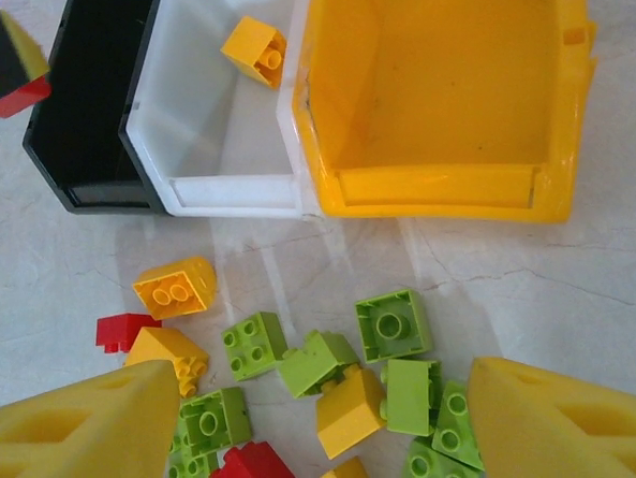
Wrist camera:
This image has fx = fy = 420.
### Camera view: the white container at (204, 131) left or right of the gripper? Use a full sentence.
The lateral correction needed for the white container at (204, 131) is to the left.

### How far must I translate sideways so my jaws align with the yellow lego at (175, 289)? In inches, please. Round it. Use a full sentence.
Laterally, the yellow lego at (175, 289) lies away from the gripper tips by 4 inches left.

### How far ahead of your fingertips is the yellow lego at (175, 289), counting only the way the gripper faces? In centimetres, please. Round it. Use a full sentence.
Along the gripper's pointing direction, the yellow lego at (175, 289) lies ahead of the fingertips by 16 centimetres.

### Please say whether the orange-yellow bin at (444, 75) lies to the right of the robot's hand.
Yes.

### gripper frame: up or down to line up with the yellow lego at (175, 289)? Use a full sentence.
For pointing at the yellow lego at (175, 289), the required vertical shift in gripper coordinates is down.

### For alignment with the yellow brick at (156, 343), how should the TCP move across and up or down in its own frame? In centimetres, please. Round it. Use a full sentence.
The in-plane displacement from the gripper axis to the yellow brick at (156, 343) amounts to 10 centimetres left and 12 centimetres down.

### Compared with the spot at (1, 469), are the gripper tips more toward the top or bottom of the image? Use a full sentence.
The gripper tips are nearer the top of the image than the spot at (1, 469).

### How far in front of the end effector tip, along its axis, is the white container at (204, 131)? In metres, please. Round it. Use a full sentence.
Ignoring sideways offset, the white container at (204, 131) is ahead of the fingertips along the gripper's axis by 0.24 metres.

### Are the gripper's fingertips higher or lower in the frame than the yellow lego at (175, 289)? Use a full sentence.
The gripper's fingertips are lower in the frame.

